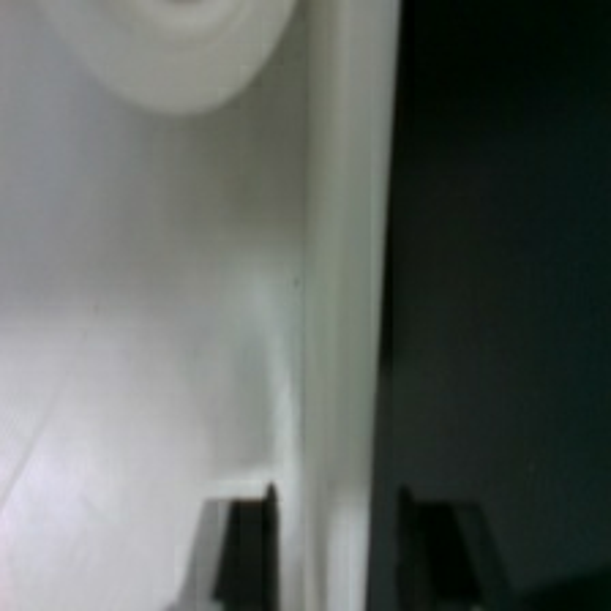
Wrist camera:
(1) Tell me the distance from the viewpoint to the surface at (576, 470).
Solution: Measured from the camera, the surface at (576, 470) is 0.115 m away.
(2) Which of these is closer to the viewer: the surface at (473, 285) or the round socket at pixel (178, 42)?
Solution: Looking at the surface at (473, 285) and the round socket at pixel (178, 42), what sits nearer the lens is the round socket at pixel (178, 42).
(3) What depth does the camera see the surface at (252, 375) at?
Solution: Along the camera's viewing axis, the surface at (252, 375) is 0.091 m out.
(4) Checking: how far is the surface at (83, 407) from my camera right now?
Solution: The z-distance from the camera to the surface at (83, 407) is 0.086 m.
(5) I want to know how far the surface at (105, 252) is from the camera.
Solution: From where the picture was taken, the surface at (105, 252) is about 0.080 m away.
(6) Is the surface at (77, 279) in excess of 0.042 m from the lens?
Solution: Yes.
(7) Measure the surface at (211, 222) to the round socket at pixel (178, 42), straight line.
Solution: In the real scene, the surface at (211, 222) and the round socket at pixel (178, 42) are separated by 0.021 m, point to point.
